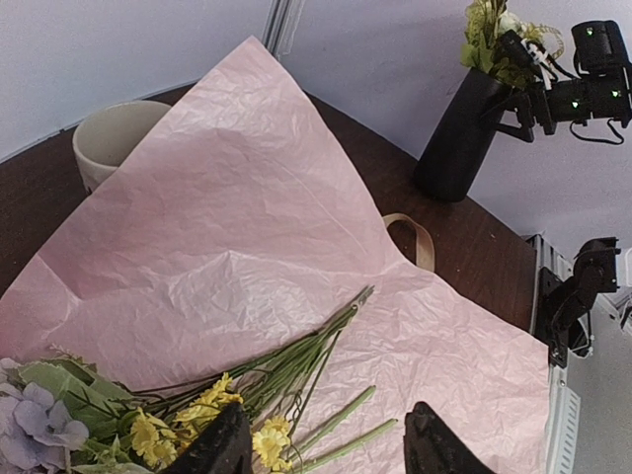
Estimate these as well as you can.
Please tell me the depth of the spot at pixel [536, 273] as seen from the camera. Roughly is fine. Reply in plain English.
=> Somewhere near 50 cm.
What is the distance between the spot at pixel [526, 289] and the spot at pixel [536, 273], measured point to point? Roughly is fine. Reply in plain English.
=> Just about 7 cm.
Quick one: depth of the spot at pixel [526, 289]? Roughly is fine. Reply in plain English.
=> Depth: 46 cm.
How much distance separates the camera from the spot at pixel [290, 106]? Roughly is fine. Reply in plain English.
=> Depth: 23 cm.
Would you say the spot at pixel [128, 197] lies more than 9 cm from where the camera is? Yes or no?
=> Yes
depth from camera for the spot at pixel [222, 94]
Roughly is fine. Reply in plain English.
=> Its depth is about 20 cm.
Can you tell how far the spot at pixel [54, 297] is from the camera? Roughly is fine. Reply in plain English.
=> About 22 cm from the camera.
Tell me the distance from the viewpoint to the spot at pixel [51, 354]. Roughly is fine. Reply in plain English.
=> 20 cm.
